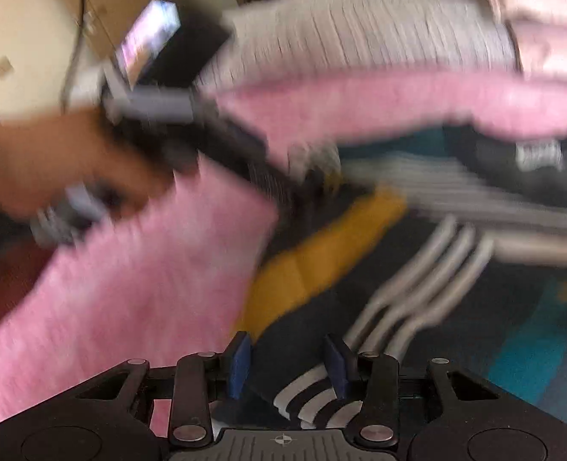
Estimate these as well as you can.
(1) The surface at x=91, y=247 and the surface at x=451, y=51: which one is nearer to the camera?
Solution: surface at x=91, y=247
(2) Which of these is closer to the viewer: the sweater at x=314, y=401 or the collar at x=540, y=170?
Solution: sweater
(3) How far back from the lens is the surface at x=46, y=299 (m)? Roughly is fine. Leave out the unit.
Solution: 0.25
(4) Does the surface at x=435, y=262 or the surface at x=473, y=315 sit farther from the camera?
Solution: surface at x=435, y=262
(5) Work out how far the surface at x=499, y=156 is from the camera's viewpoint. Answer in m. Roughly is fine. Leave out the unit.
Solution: 0.22
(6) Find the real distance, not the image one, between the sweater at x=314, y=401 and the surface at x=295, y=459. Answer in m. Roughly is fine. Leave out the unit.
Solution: 0.09
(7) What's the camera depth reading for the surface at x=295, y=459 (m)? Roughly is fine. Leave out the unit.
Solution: 0.05
